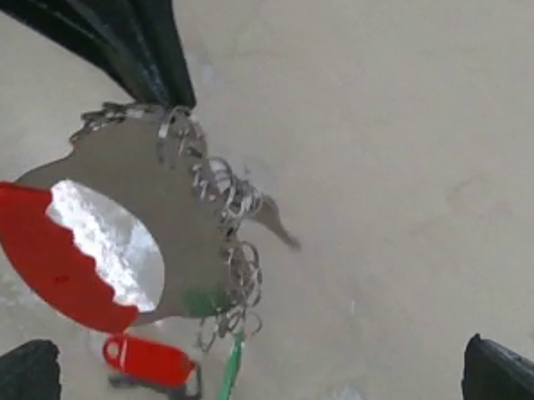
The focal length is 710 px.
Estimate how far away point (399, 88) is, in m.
0.512
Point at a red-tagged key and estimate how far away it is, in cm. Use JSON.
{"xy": [150, 361], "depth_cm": 40.1}
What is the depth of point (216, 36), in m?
0.513
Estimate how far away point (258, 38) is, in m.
0.516
